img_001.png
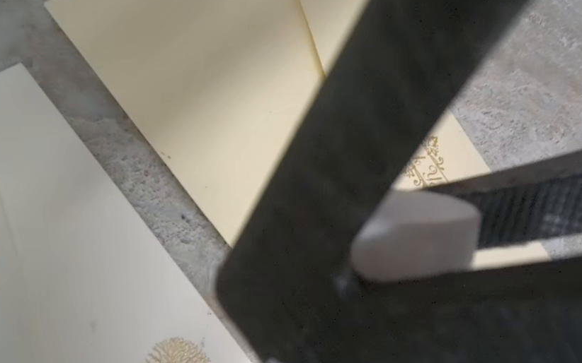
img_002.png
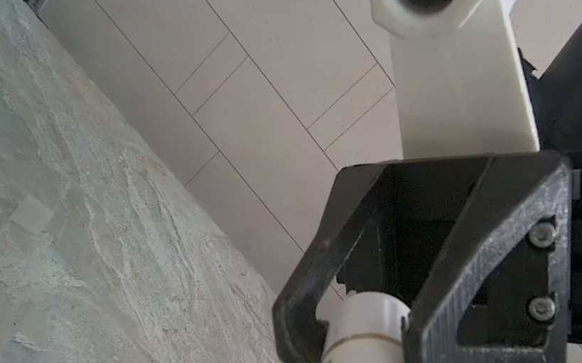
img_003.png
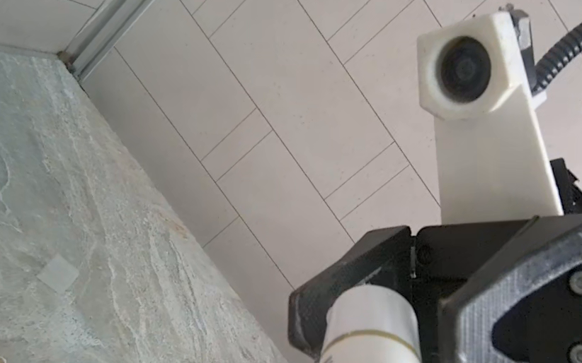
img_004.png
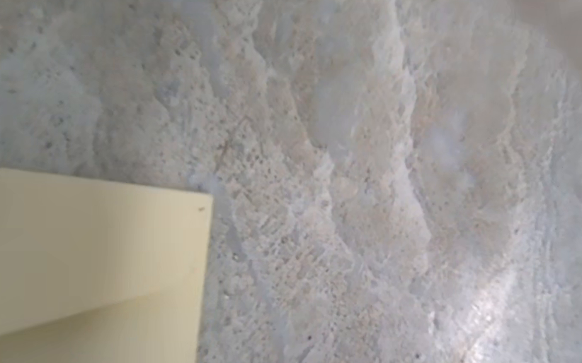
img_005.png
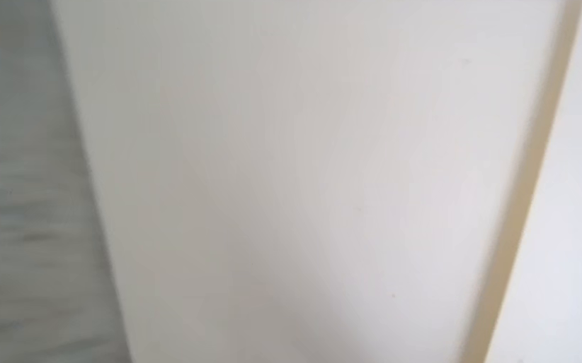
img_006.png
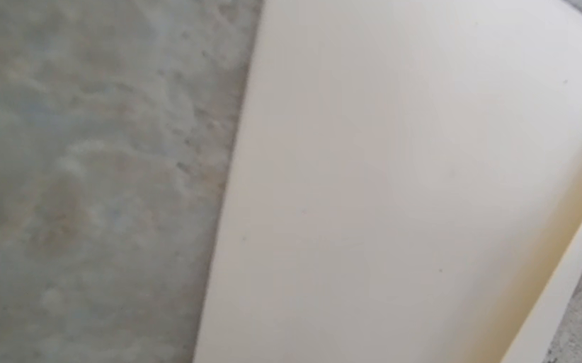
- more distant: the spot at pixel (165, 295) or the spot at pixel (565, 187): the spot at pixel (565, 187)
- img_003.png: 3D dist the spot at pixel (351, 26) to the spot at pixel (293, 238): 0.299m
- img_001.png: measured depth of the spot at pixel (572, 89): 0.230m
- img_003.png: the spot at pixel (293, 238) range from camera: 0.739m
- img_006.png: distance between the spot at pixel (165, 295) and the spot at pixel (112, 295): 0.007m
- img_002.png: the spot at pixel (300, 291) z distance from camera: 0.119m
